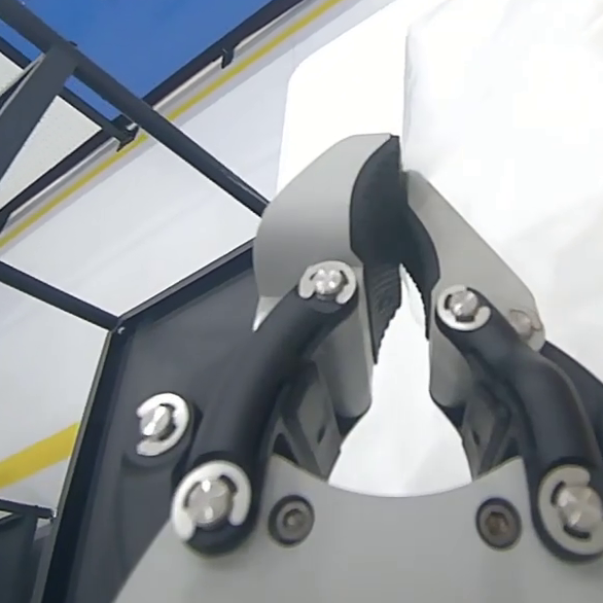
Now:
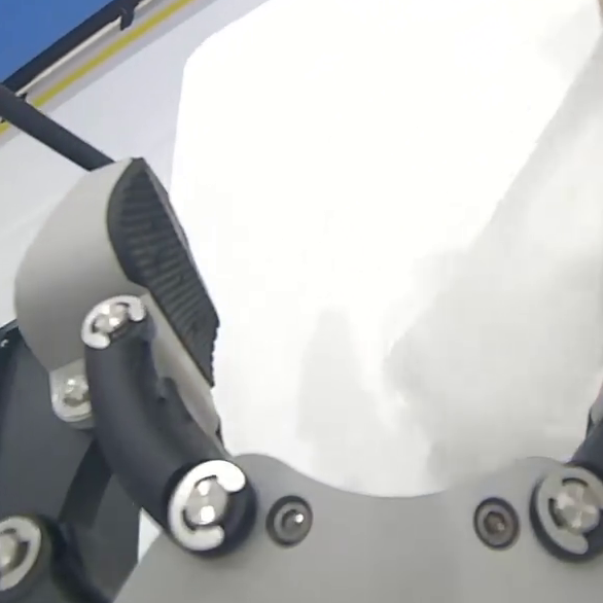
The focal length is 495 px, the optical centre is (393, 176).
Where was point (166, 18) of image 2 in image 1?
[261, 56]
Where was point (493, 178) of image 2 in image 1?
[546, 152]
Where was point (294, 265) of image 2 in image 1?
hidden
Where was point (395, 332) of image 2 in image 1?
hidden
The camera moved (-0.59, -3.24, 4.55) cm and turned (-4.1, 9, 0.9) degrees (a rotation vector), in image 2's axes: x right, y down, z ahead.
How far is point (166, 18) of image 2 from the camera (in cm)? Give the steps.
Same point in image 1: (261, 56)
Lens distortion: too large to triangulate
Depth: about 210.3 cm
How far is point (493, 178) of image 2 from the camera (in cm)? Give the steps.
Same point in image 1: (546, 152)
Lens distortion: small
Corrected for the turn = (546, 152) rotated by (4.1, -9, -0.9) degrees = (464, 116)
Disparity in y = 116 - 178 = -62 px
Pixels from centre = 116 - 176 = -60 px
Depth = (focal length * move down - pixels from centre * move ahead) / disparity = (495 * (-3.24) - (-60) * 4.55) / (-62) = (-1603.8 - (-273)) / (-62) = -1330.8 / (-62) = 21.5 cm
